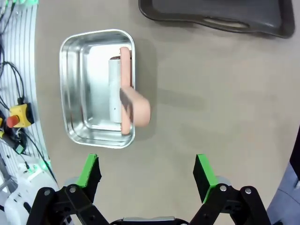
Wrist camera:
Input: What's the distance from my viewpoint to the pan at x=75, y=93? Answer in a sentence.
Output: It's 29.0 cm away.
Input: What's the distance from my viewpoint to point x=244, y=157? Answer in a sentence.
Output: It's 30.7 cm away.
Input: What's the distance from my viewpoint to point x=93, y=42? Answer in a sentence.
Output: It's 26.8 cm away.
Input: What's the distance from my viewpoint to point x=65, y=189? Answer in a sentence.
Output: It's 8.7 cm away.
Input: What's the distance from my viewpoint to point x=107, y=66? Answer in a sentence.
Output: It's 29.0 cm away.
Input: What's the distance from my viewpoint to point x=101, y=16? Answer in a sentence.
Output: It's 26.6 cm away.
